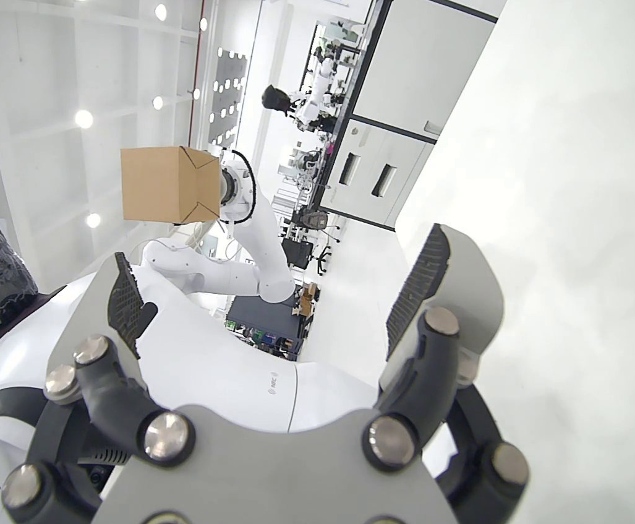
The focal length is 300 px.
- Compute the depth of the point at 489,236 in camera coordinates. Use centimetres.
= 47.2
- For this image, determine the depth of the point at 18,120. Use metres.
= 2.671
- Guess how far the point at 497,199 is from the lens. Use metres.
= 0.476
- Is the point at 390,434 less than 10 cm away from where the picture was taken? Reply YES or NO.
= YES
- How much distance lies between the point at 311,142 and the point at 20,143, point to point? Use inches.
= 176.6
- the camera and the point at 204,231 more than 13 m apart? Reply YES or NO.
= NO
